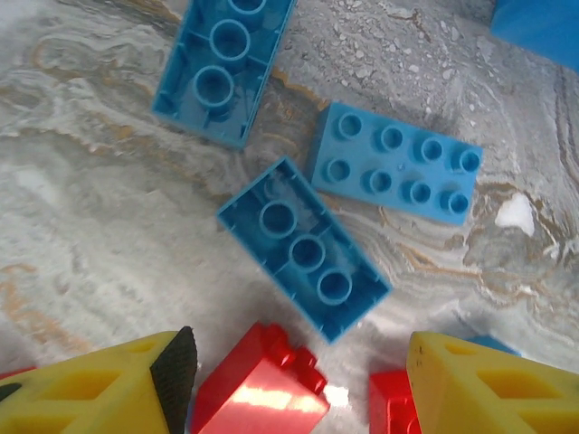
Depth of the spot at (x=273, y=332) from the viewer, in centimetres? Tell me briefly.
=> 14 cm, roughly.
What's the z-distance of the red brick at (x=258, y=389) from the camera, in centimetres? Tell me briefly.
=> Somewhere near 12 cm.
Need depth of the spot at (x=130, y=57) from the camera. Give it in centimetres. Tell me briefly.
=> 13 cm from the camera.
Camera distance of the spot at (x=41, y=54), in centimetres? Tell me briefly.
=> Its depth is about 13 cm.
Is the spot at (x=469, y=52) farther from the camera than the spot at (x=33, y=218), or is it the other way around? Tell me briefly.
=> The spot at (x=469, y=52) is further away.
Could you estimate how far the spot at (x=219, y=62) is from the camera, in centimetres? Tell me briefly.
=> Depth: 12 cm.
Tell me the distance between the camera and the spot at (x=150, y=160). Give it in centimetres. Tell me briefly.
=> It's about 14 cm away.
